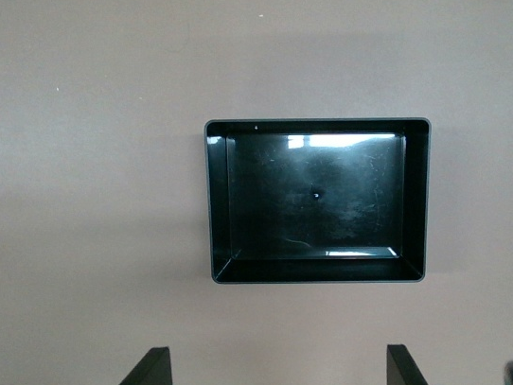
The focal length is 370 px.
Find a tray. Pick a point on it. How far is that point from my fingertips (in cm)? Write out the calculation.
Where the fingertips would meet: pixel (279, 351), depth ≈ 16.4 cm
Tray: pixel (318, 200), depth ≈ 63.1 cm
Ahead = object depth − fingertip depth = 63.1 − 16.4 = 46.7 cm
Right of the fingertips ≈ 3.7 cm
Down from the fingertips ≈ -9.1 cm
Straight-line distance = √(ahead² + right² + down²) = √(46.7² + 3.7² + (-9.1)²) = 47.7 cm
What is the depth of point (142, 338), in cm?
67.5
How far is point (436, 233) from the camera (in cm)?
63.7
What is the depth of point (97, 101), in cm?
61.0
